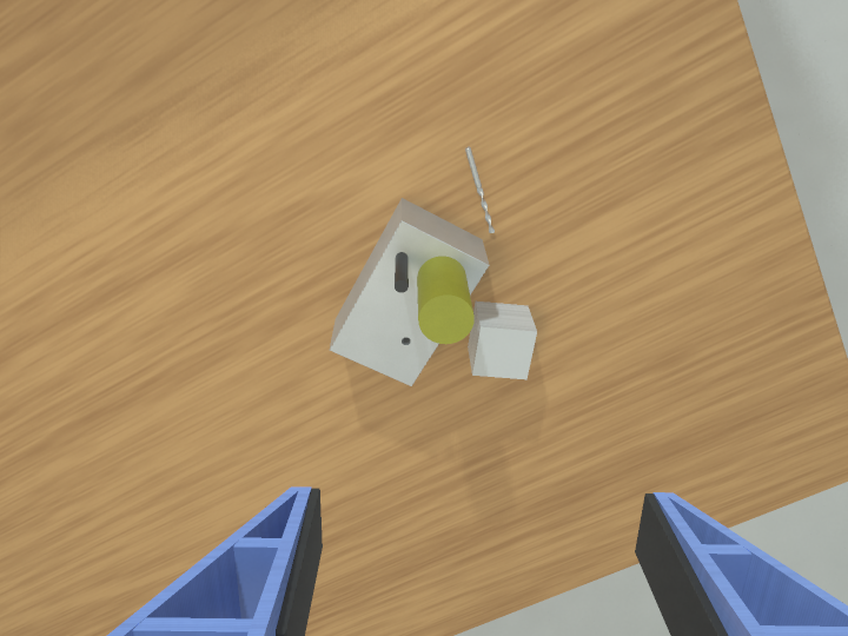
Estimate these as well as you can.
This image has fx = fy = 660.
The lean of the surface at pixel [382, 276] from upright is 90 deg.
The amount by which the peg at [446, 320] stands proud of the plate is 5.6 centimeters.
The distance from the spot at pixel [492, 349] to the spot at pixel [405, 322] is 6.6 centimeters.
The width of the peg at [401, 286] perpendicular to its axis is 0.8 centimeters.
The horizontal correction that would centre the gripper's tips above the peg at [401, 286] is 9.3 centimeters.
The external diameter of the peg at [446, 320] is 3.2 centimeters.
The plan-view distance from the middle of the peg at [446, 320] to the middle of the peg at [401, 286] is 3.0 centimeters.
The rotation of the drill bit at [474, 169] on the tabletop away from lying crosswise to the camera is 72 deg.
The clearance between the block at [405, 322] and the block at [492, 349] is 2.0 centimeters.
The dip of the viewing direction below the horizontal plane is 62 deg.
